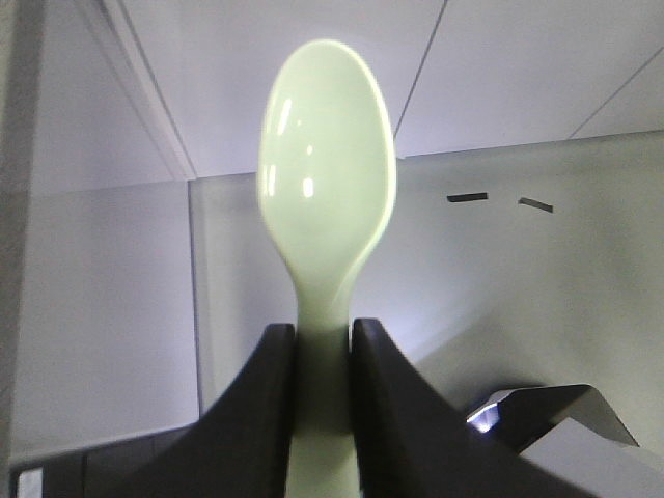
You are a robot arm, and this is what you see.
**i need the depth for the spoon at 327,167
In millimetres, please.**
The camera is 117 millimetres from the spoon at 327,167.

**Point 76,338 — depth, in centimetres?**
Approximately 104.3 centimetres.

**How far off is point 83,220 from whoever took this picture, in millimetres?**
Maybe 1123 millimetres.

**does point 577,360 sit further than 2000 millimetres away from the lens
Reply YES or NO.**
NO

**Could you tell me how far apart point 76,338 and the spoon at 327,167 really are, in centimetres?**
About 107.4 centimetres, straight-line.

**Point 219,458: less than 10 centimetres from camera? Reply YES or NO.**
YES

